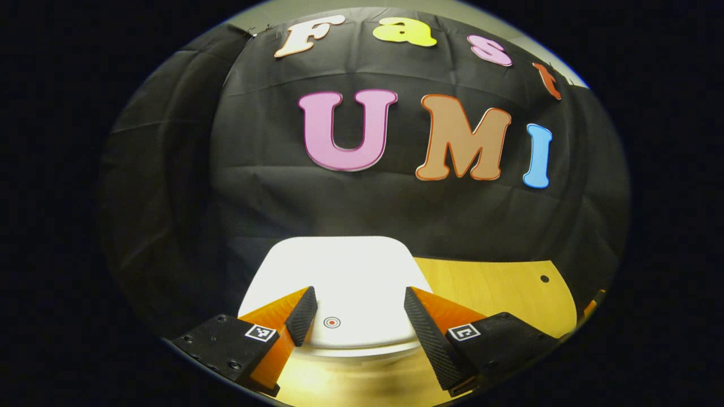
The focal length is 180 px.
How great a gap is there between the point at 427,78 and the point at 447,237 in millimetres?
654

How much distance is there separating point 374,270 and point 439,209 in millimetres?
482

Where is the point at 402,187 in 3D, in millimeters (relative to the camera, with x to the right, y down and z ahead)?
(133, -66, 572)

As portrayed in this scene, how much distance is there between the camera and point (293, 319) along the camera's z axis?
89 millimetres

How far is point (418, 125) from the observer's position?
0.476 metres

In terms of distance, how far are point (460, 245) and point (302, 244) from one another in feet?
2.118

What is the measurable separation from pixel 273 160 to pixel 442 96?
61.3cm

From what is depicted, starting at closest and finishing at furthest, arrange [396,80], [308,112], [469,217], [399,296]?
[399,296], [396,80], [308,112], [469,217]

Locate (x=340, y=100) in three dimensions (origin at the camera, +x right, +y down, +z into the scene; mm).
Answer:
(-67, -375, 472)

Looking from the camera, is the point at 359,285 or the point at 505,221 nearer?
the point at 359,285

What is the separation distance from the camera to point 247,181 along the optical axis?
1.982 feet

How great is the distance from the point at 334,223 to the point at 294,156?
0.311m

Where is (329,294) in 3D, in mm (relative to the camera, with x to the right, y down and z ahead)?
(-32, 100, 153)

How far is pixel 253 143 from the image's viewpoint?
54.7cm

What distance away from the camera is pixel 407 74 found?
1.340 ft

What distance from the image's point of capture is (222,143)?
0.536m

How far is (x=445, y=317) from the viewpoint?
0.281 feet

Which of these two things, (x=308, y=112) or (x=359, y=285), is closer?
(x=359, y=285)

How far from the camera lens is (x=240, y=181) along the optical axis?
60.4 cm

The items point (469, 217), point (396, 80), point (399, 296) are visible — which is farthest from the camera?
point (469, 217)

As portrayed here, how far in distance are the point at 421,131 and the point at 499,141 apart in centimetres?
29.2

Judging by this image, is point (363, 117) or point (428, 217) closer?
point (363, 117)

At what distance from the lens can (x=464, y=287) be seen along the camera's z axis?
420mm
